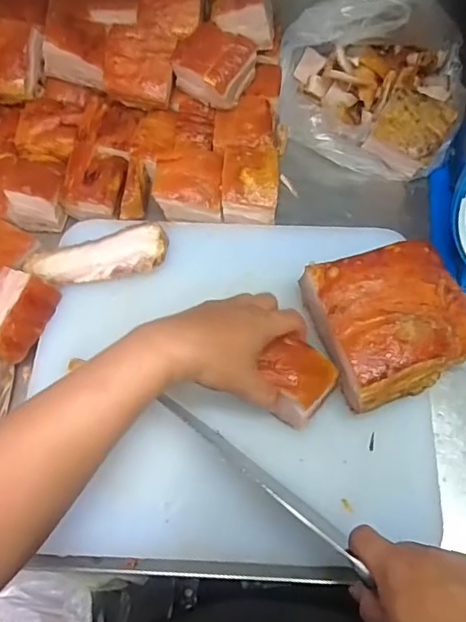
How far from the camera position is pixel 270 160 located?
0.59m

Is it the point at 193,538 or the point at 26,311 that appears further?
the point at 26,311

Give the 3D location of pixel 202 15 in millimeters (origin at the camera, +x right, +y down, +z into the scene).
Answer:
(-38, -365, 636)

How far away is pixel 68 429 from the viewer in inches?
13.22

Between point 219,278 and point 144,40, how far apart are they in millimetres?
291

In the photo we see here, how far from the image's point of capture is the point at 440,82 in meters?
0.68

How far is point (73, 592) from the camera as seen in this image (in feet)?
2.19

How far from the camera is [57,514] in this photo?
0.36 m

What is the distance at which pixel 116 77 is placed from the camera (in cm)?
59.3

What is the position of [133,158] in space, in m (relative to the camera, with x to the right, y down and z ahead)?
(-0.115, -0.177, 0.598)

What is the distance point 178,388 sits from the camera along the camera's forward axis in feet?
1.64

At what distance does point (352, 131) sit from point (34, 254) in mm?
415

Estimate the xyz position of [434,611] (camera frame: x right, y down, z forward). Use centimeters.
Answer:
(12.1, 18.1, 30.5)

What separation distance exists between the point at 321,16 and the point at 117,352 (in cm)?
50.7

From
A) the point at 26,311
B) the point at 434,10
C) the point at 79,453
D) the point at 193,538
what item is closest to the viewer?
the point at 79,453

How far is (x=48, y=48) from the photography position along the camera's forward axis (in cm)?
57.9

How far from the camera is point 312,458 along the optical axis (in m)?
0.48

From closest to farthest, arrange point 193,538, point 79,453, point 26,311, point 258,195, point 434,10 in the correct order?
point 79,453, point 193,538, point 26,311, point 258,195, point 434,10

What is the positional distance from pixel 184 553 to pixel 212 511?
0.04m

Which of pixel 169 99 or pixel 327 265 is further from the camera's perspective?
pixel 169 99

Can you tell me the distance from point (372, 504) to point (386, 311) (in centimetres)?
17.5

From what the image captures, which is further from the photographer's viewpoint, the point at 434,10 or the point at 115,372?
the point at 434,10

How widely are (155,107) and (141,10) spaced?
118 mm
